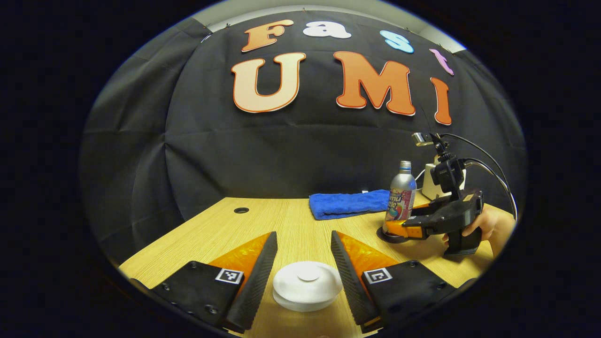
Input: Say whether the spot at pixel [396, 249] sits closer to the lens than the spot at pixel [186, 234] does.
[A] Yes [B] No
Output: [A]
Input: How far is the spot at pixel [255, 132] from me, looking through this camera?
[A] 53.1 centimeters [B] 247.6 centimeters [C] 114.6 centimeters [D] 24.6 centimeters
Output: [A]
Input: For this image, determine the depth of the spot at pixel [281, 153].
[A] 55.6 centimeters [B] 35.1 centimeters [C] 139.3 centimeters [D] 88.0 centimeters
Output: [A]
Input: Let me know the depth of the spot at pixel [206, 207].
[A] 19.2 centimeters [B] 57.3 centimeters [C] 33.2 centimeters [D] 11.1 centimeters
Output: [B]
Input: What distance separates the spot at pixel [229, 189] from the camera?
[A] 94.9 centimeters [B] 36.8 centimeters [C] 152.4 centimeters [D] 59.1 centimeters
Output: [D]
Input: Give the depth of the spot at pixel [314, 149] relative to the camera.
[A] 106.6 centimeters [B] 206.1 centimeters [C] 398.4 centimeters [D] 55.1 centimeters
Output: [D]
